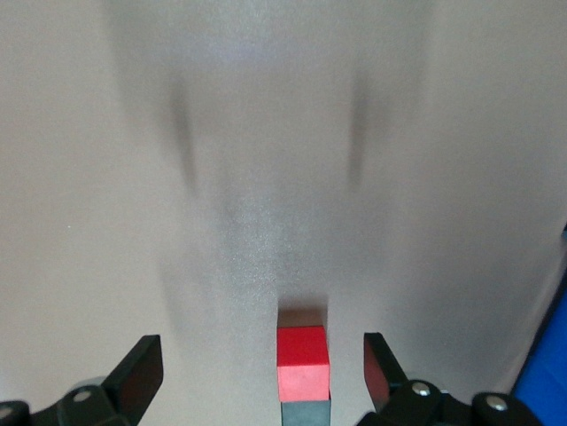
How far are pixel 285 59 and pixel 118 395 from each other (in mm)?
163

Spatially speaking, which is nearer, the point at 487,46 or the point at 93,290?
the point at 487,46

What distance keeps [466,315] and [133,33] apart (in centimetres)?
28.1

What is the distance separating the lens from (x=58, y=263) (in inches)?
8.73

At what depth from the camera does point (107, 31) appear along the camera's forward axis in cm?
16.7

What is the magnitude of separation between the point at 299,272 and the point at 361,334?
75mm

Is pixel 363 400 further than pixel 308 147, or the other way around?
pixel 363 400

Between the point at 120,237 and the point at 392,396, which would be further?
the point at 120,237

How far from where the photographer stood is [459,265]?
0.770 feet

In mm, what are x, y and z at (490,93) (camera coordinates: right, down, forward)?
(112, -66, 186)

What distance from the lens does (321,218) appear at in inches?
8.48

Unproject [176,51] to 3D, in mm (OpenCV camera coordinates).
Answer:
(-55, -82, 172)

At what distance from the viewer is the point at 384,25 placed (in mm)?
170

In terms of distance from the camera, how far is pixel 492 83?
0.184 metres

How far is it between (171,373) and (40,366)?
99 millimetres

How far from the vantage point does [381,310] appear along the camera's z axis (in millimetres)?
249

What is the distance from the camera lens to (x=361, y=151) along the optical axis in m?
0.198
